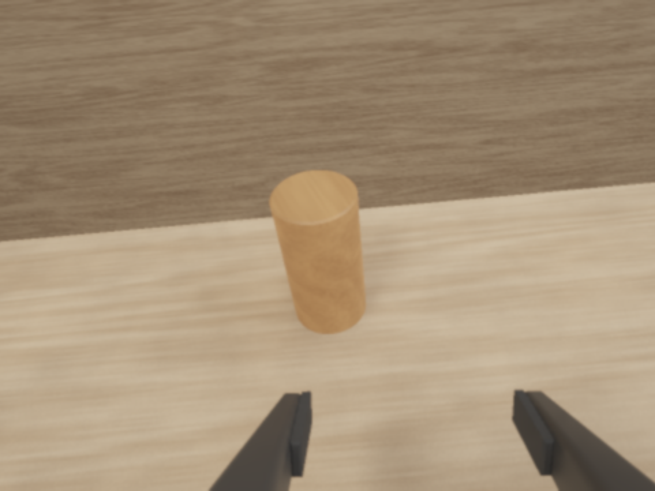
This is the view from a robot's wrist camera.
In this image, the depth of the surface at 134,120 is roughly 60.6 cm.
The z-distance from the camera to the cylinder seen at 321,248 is 16.3 cm.
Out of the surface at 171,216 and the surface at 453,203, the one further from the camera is the surface at 171,216.
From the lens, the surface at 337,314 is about 18.8 cm away.
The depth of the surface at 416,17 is 52.2 cm.
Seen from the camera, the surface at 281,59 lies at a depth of 55.4 cm.
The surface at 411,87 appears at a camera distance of 57.8 cm.
